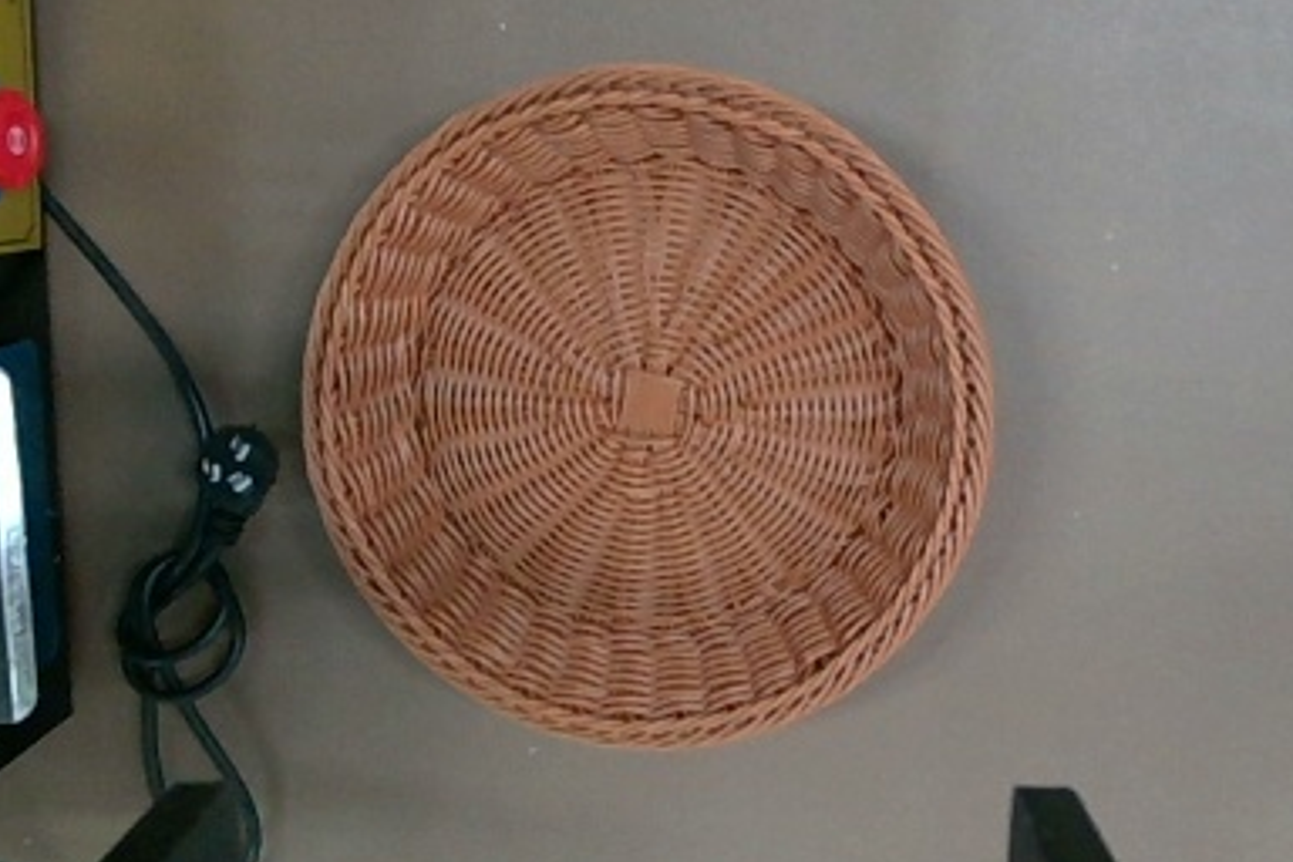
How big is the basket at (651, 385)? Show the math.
Actual span: about 28.8 cm
Opposite edges: (304, 407), (988, 407)
Span in the image = 988 - 304 = 684 px
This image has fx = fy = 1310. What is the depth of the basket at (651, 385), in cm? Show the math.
Distance from the camera = focal length * actual span / span in the image = 1310 * 28.8 / 684 = 55.2 cm
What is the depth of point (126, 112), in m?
0.592
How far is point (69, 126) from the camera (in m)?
0.594
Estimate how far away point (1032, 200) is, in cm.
57.8
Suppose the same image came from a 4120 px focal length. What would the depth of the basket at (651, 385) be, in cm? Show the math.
Distance from the camera = focal length * actual span / span in the image = 4120 * 28.8 / 684 = 173.5 cm
